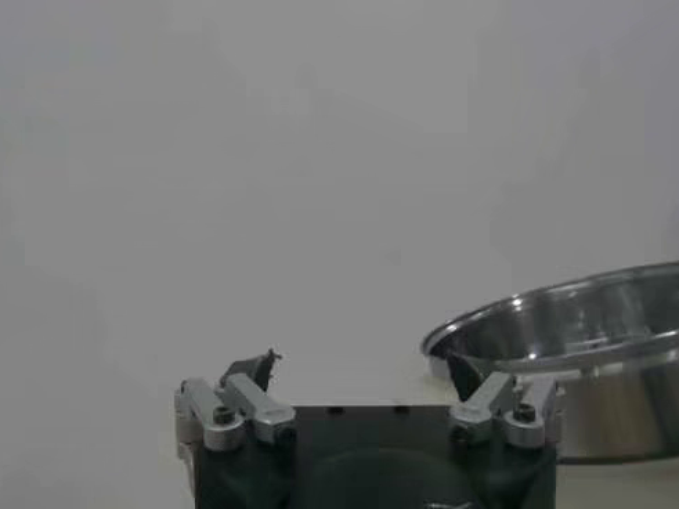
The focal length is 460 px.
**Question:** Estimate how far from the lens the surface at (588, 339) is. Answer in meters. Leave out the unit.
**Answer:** 0.509

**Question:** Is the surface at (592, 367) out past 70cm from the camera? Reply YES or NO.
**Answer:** NO

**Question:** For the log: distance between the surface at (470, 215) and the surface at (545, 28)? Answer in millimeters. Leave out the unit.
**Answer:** 331

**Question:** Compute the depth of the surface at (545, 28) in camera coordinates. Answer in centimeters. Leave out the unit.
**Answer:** 73.6

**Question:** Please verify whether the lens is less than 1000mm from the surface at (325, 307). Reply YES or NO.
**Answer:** YES

